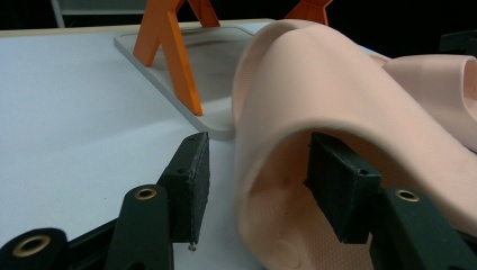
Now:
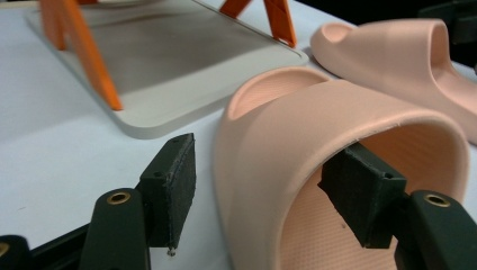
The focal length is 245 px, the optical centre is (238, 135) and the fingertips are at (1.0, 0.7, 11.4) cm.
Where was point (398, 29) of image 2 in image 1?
[433, 63]
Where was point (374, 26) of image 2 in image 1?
[409, 59]
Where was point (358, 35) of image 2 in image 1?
[394, 66]
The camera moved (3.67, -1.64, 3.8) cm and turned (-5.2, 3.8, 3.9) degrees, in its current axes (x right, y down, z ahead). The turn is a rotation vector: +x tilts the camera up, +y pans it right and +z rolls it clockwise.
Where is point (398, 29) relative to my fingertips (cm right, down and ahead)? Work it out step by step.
Same point in image 1: (433, 63)
Lens distortion: small
Without the rotation = (433, 63) rotated by (5.2, -3.8, -3.9) degrees = (408, 30)
Parallax in x = 408 - 398 = 10 px
Pixels from centre = 408 - 238 = 170 px
Depth = (focal length * move right - pixels from centre * move ahead) / parallax = (245 * 3.67 - 170 * 3.8) / 10 = (899.15 - 646) / 10 = 253.15 / 10 = 25.3 cm
Right of the camera: about 16.7 cm
Down from the camera: about -11.0 cm
From the fingertips = (right, down, depth) - fingertips = (16.7, -11.0, 25.3) - (1.0, 0.7, 11.4) = (15.7, -11.7, 13.9) cm
Would closing now pinch that exact spot? no
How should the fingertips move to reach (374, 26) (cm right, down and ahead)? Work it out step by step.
Same point in image 1: (409, 59)
Lens distortion: small, but the parallax is too slight for a reliable depth
Estimated depth: about 27.7 cm
Right of the camera = (x - centre x) * depth / focal length = (374 - 238) * 27.7 / 245 = 15.4 cm
Down from the camera = (y - centre y) * depth / focal length = (26 - 135) * 27.7 / 245 = -12.3 cm
From the fingertips = (right, down, depth) - fingertips = (15.4, -12.3, 27.7) - (1.0, 0.7, 11.4) = (14.4, -13.0, 16.3) cm
Would closing now pinch that exact spot? no
